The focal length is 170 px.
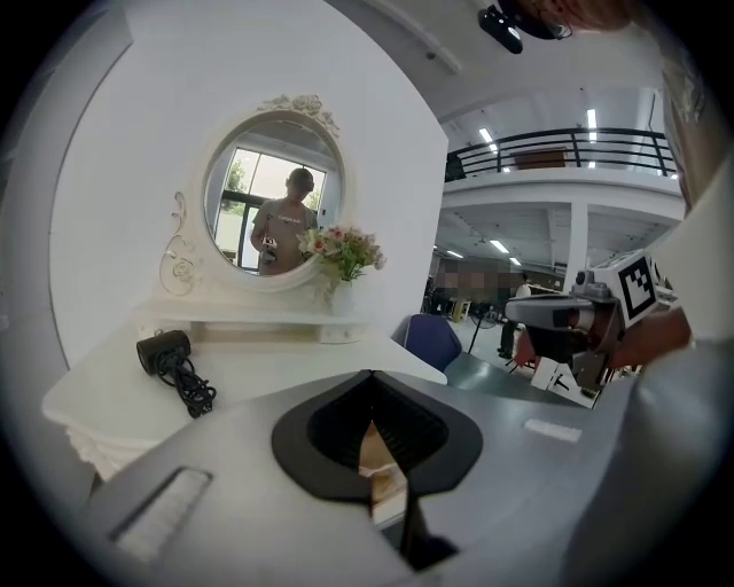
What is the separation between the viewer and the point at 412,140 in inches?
28.08

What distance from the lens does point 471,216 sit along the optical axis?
3.339m

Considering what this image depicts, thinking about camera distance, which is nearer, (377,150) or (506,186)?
(377,150)

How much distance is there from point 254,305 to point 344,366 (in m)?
0.349

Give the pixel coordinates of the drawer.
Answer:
[377,466]

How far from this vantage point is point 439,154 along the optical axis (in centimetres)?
86.6

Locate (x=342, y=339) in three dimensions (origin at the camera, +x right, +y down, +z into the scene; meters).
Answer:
(-0.097, 0.169, 0.571)

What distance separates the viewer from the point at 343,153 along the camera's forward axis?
0.522m

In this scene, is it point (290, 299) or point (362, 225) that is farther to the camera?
point (362, 225)

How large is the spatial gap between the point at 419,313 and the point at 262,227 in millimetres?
937

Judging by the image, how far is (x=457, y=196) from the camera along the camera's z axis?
8.771 feet

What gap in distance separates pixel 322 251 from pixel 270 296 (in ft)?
0.782

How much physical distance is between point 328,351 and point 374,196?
0.621 m

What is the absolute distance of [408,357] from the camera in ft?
1.892

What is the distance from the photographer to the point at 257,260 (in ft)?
1.643

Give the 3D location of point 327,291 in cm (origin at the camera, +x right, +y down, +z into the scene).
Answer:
(-15.8, 0.5, 61.9)

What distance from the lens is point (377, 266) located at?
61.8 cm

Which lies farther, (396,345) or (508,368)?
(508,368)
